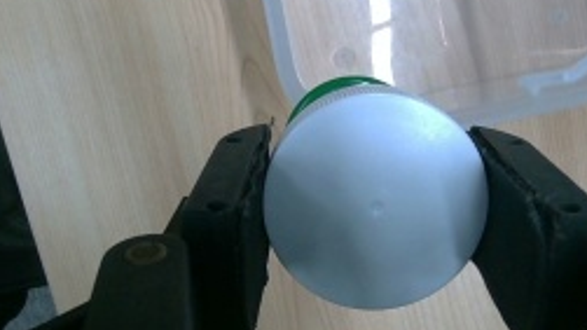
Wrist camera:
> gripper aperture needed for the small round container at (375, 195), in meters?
approx. 0.037 meters
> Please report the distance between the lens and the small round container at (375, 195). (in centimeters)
approx. 8.2 centimeters
